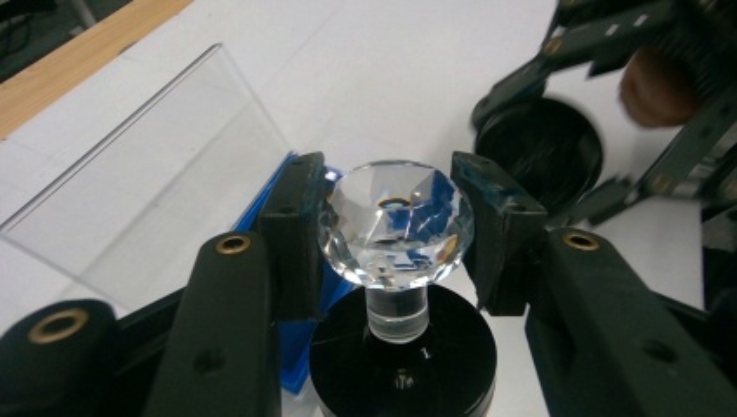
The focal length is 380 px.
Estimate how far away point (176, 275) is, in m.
0.231
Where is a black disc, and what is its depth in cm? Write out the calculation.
Location: (537, 138)
Edges: (500, 110), (592, 184)
Apparent span = √((592 - 500)² + (184 - 110)²) = 118 px
Actual span ≈ 5.0 cm
Depth = focal length × actual span / apparent span = 380 × 5.0 / 118 = 16.1 cm
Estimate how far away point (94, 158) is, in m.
0.168
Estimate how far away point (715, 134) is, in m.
0.143
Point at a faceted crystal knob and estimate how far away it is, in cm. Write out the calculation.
Location: (374, 258)
Edges: (323, 209), (447, 274)
Apparent span = √((447 - 323)² + (274 - 209)²) = 140 px
Actual span ≈ 3.3 cm
Depth = focal length × actual span / apparent span = 380 × 3.3 / 140 = 9.0 cm
